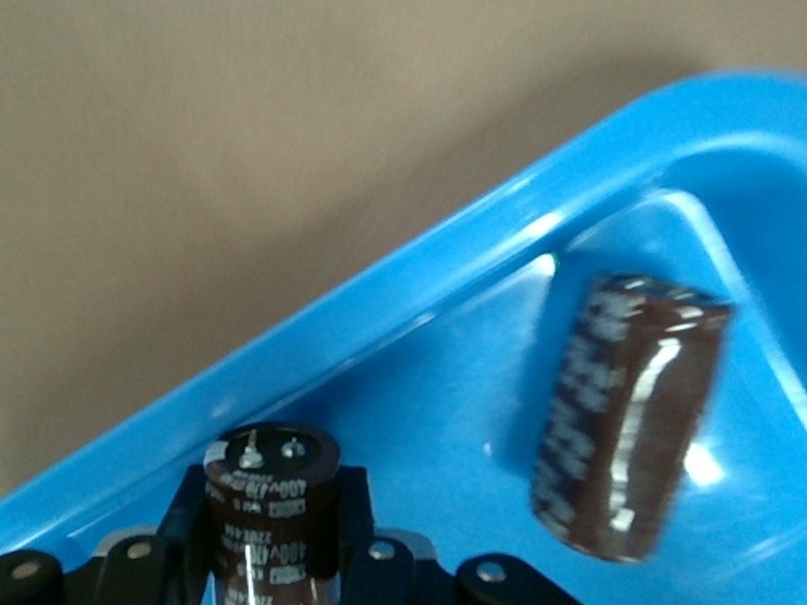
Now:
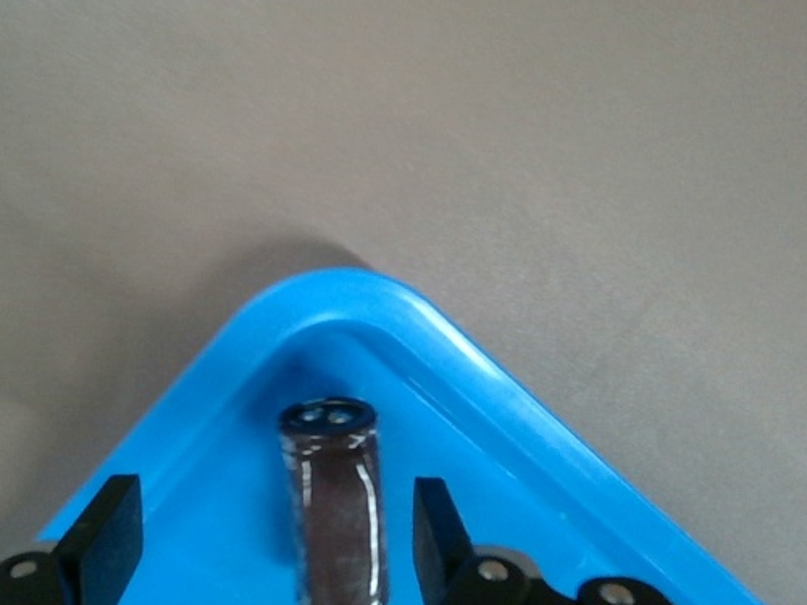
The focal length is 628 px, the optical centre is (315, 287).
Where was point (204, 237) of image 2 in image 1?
[556, 25]
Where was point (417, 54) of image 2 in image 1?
out of view
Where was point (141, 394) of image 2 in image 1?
[408, 206]
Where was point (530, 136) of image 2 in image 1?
out of view
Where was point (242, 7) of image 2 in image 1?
out of view
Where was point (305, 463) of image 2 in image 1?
[646, 330]
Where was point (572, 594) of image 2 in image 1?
on the gripper
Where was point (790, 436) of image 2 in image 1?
out of view
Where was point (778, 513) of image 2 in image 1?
out of view
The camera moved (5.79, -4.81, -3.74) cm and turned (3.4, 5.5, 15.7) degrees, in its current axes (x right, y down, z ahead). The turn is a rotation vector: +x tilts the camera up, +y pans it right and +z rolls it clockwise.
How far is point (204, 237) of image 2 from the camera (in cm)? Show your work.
Match in image 1: (556, 25)
Lens distortion: small
With the camera's turn undone = (556, 25) rotated by (-3.4, -5.5, -15.7) degrees = (415, 29)
Parallax in x = 415 - 204 = 211 px
Pixels from centre = 415 - 315 = 100 px
Depth = (focal length · move right - pixels from centre · move ahead) / parallax = (628 · 5.79 - 100 · (-3.74)) / 211 = (3636.12 - (-374)) / 211 = 4010.12 / 211 = 19.0 cm
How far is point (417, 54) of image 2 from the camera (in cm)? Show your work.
Match in image 1: out of view, so can't triangulate
Estimated depth ≈ 18.2 cm
